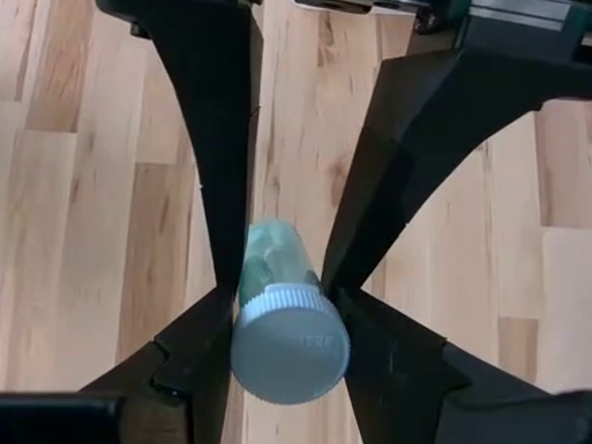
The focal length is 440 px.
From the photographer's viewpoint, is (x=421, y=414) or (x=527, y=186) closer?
(x=421, y=414)

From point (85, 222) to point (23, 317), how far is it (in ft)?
0.250

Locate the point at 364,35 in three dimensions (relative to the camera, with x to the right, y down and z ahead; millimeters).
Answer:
(52, -145, 351)

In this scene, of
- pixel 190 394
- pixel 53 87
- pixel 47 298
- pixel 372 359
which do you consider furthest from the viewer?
pixel 53 87

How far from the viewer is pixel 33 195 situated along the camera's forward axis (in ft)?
0.946

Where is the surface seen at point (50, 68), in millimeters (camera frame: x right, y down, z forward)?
(-181, -114, 306)

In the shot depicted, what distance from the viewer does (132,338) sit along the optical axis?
284 millimetres

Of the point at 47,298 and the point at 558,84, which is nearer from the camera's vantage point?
the point at 558,84

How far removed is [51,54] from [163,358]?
32.5 centimetres

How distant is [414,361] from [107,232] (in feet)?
0.881

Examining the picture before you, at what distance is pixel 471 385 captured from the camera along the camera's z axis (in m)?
0.064

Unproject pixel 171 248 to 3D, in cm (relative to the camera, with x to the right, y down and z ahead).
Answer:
(-8.7, 1.9, 29.9)

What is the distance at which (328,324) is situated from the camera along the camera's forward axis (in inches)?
3.53

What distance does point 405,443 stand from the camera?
73 mm

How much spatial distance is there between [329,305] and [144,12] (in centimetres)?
6.8

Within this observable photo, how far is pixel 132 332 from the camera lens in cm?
28.5

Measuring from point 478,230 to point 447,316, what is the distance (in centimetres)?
6.9

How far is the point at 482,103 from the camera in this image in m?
0.095

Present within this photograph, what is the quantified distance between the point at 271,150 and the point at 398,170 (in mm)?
228

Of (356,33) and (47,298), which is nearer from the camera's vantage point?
(47,298)

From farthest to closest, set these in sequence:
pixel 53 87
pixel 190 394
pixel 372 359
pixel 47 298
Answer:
pixel 53 87, pixel 47 298, pixel 372 359, pixel 190 394

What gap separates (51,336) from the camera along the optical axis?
0.275 m

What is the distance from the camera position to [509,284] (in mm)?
334
